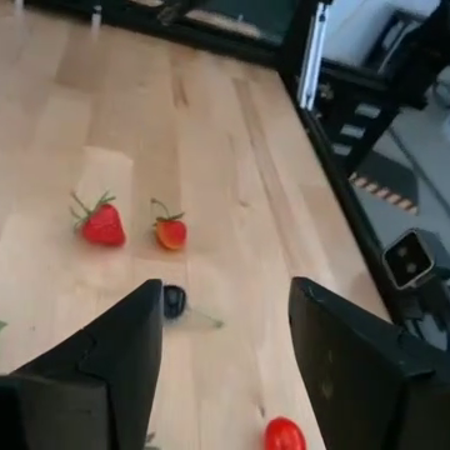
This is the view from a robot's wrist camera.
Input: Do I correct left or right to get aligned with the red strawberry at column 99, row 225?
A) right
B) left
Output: B) left
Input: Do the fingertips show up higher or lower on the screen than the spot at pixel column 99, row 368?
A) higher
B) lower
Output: A) higher
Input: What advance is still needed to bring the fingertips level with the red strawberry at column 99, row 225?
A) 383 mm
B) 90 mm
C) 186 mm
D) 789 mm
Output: C) 186 mm
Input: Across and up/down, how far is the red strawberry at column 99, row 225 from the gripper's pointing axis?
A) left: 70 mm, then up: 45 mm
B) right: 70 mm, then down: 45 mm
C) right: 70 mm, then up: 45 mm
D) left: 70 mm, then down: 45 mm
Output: D) left: 70 mm, then down: 45 mm
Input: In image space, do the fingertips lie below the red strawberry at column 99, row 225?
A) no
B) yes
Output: B) yes
